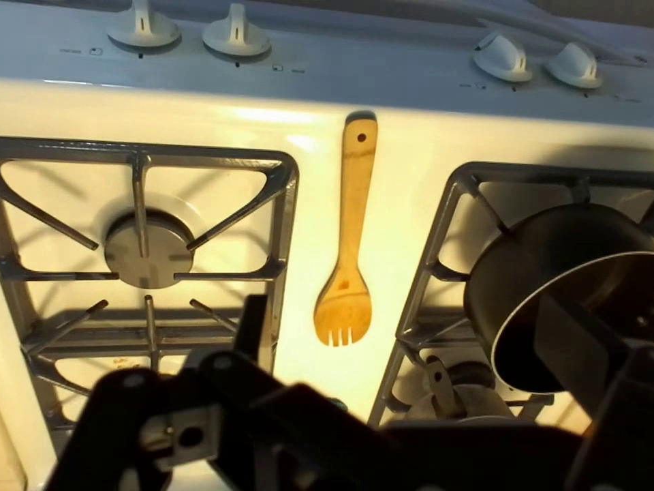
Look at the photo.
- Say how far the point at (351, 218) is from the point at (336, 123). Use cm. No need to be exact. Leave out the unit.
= 10
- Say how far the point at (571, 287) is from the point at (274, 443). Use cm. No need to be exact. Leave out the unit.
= 53
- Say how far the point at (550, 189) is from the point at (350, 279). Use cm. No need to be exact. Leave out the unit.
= 21
